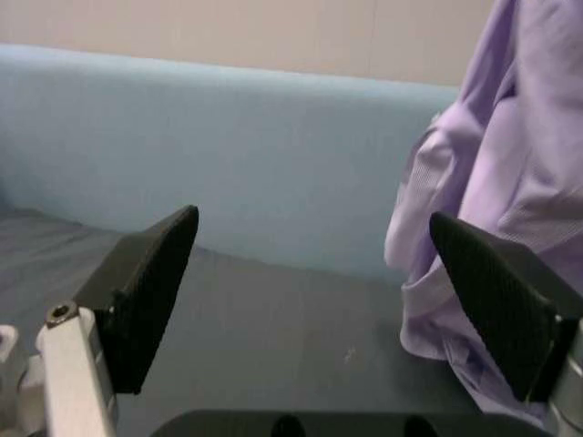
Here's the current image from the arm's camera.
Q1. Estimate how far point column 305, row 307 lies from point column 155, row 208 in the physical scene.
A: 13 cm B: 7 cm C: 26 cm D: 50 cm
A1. D

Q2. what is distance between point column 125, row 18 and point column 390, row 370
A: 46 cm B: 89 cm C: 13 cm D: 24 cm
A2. B

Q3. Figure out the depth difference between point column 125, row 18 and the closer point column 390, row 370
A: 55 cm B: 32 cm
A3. B

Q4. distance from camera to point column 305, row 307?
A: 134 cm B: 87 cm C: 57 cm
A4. C

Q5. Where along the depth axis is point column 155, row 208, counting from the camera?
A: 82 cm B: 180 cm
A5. A

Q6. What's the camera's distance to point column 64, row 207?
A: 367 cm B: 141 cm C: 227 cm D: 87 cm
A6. D

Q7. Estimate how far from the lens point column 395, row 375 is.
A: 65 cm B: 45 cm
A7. B

